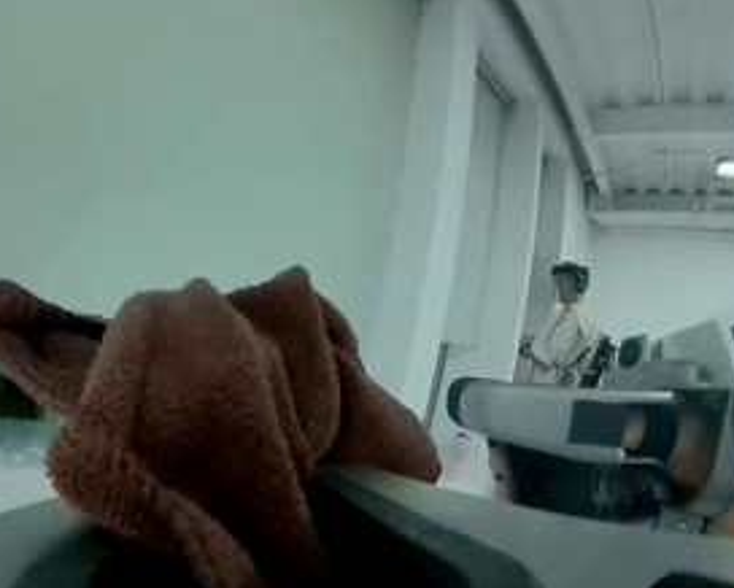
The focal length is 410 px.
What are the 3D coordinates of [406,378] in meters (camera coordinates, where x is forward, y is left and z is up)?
(1.322, -0.129, -0.271)

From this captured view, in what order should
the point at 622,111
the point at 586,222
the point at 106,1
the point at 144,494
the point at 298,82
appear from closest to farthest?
1. the point at 144,494
2. the point at 106,1
3. the point at 298,82
4. the point at 622,111
5. the point at 586,222

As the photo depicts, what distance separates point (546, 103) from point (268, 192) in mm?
2008

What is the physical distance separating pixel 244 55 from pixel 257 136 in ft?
0.655

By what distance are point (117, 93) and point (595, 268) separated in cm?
403.3

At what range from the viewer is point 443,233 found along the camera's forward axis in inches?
55.09

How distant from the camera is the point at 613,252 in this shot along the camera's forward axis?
12.067 ft

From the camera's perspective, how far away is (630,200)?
360.8 centimetres

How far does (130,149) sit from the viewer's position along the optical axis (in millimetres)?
666

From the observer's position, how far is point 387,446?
115 mm

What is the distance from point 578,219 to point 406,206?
2448mm

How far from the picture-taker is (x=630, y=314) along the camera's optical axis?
3.558 m

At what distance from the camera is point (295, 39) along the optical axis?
3.142 feet

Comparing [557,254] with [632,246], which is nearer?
[557,254]

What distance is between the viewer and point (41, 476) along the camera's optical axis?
1.514 ft

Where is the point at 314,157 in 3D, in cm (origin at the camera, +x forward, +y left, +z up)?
(106.7, 13.3, 37.1)

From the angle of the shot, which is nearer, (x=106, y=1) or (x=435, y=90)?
(x=106, y=1)

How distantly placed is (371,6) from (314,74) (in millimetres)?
421

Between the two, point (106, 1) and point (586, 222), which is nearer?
point (106, 1)

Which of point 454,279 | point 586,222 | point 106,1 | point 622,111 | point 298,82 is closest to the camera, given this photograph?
point 106,1

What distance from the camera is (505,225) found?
7.089 feet

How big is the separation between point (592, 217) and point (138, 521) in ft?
13.883

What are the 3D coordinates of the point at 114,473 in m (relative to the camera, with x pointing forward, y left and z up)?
(0.066, 0.047, -0.036)
